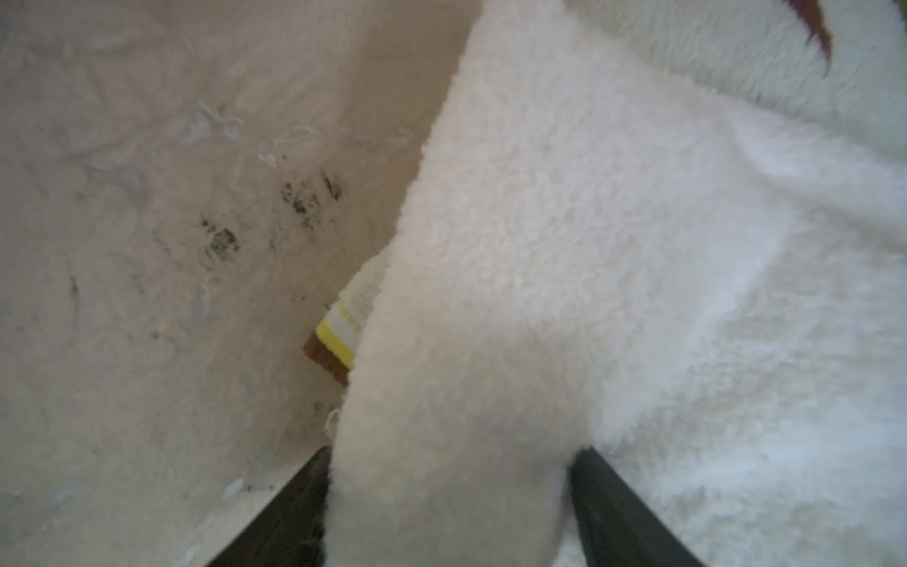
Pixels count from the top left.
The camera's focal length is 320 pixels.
What depth would a depth sensor at the camera report for the white fluffy towel at (659, 193) in m?
0.076 meters.
If the gripper were to line up with the white fluffy towel at (659, 193), would it shift left or right?
Right.
